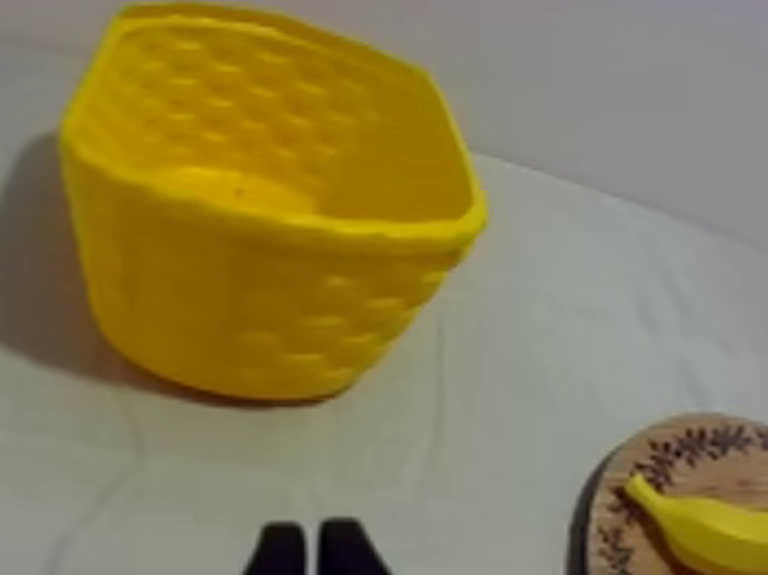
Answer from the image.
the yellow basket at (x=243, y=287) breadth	17.5 centimeters.
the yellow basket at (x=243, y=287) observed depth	34.1 centimeters.
